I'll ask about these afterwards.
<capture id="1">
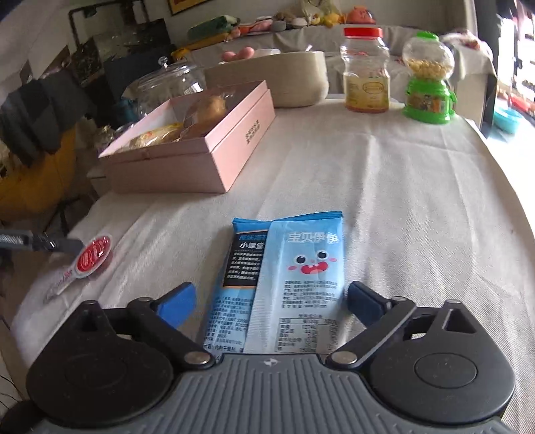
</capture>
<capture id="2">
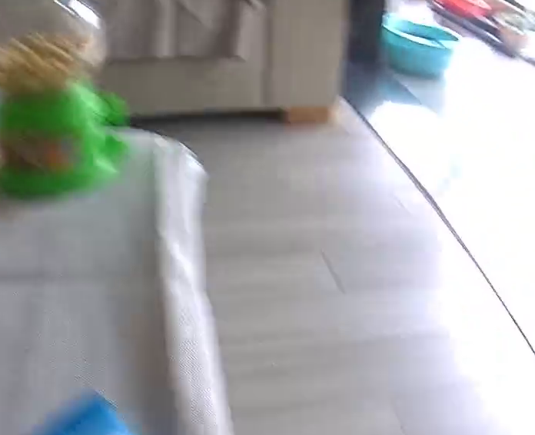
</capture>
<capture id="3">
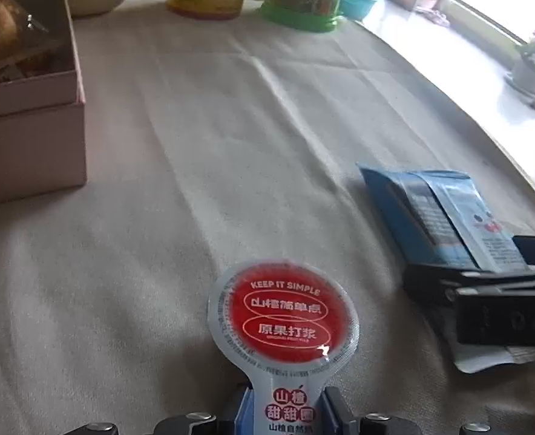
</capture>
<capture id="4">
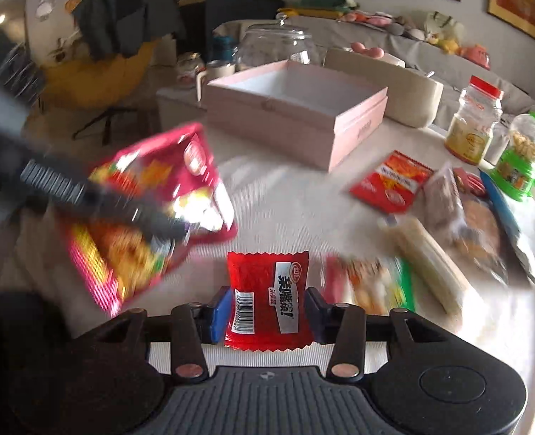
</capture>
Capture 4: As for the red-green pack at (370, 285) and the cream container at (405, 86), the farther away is the cream container.
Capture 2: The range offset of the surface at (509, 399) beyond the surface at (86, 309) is 26.1 inches.
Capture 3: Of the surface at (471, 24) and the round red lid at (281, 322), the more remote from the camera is the surface at (471, 24).
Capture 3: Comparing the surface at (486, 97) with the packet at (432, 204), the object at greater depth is the surface at (486, 97).
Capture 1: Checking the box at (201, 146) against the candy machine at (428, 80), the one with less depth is the box.
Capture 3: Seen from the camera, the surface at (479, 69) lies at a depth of 93.2 inches.
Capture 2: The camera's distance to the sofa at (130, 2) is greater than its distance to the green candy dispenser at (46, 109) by 39.3 inches.
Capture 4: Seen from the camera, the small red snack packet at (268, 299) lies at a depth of 6.3 inches.
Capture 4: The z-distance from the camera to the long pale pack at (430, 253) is 7.2 inches.
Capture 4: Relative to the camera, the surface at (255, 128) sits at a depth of 12.7 inches.
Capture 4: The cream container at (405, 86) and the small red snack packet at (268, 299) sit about 16.6 inches from each other.
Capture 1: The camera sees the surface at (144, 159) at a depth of 10.2 inches.
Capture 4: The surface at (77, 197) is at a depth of 4.2 inches.
